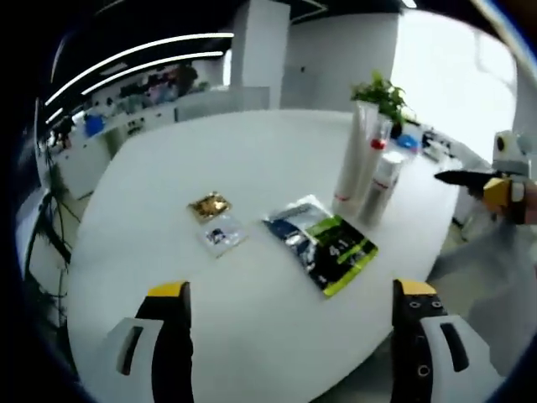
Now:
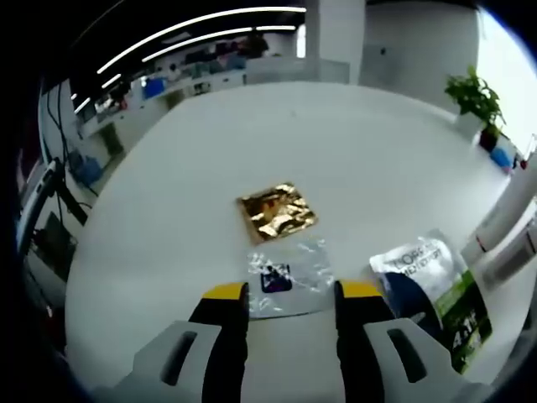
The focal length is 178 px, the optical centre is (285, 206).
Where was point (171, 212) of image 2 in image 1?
[150, 218]
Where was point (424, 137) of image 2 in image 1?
[319, 144]
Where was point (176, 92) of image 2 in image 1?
[114, 130]
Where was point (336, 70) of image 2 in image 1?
[257, 95]
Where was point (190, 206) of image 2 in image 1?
[161, 212]
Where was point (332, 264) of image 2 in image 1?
[241, 222]
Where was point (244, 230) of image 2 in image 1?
[194, 219]
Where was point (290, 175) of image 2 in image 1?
[216, 187]
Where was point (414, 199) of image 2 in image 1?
[295, 186]
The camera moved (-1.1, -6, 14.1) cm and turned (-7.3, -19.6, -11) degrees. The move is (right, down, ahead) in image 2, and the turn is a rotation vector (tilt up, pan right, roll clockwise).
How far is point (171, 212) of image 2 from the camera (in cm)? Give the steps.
In image 1: (150, 218)
Lens distortion: too large to triangulate
Estimated depth ≈ 17.3 cm
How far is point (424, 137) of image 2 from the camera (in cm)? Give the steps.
In image 1: (319, 144)
Lens distortion: too large to triangulate
Estimated depth ≈ 32.2 cm
